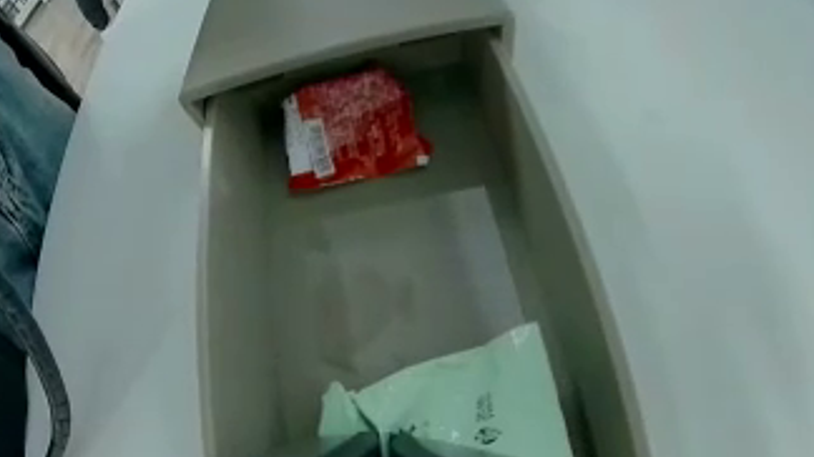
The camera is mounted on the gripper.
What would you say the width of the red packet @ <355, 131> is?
roughly 5.7 centimeters

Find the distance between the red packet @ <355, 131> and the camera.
roughly 15.4 centimeters

